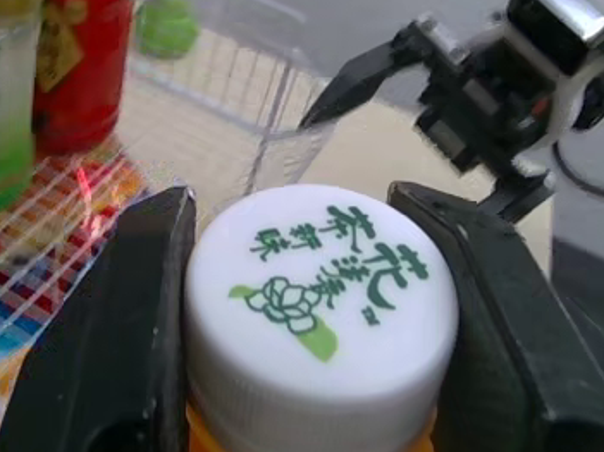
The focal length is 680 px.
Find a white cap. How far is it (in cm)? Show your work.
Position in the image: (322, 305)
Endpoints: (186, 337), (455, 337)
Apparent size = 455 - 186 = 269 px
Physical size ≈ 2.9 cm
Distance from the camera = focal length × physical size / apparent size = 680 × 2.9 / 269 = 7.3 cm
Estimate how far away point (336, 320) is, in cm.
7.2
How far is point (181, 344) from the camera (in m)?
0.076
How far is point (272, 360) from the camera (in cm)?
6.9
